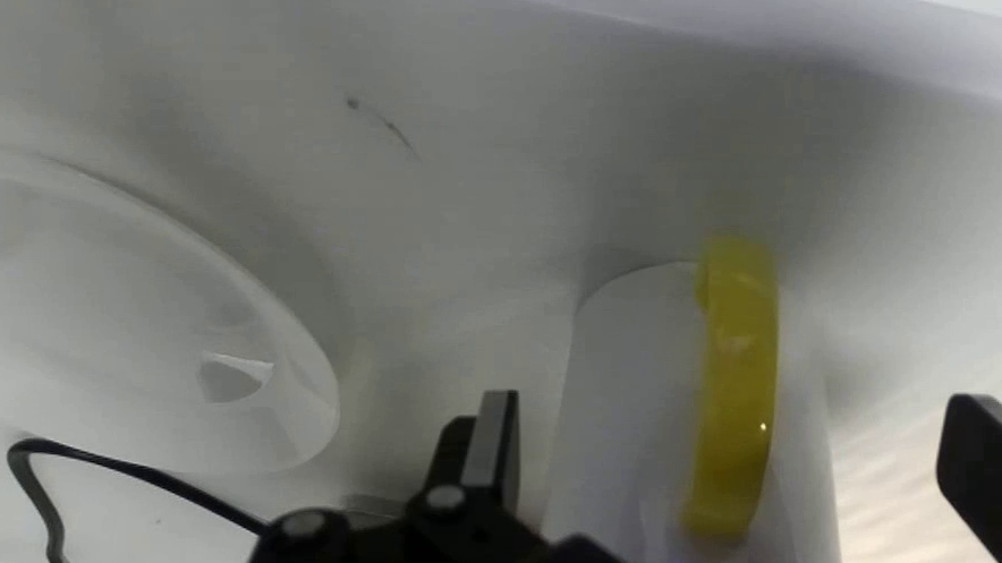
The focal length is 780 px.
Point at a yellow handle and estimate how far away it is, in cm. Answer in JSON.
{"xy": [733, 275], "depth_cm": 17.7}
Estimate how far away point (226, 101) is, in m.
0.205
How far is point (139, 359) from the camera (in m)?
0.295
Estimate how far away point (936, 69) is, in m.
0.177
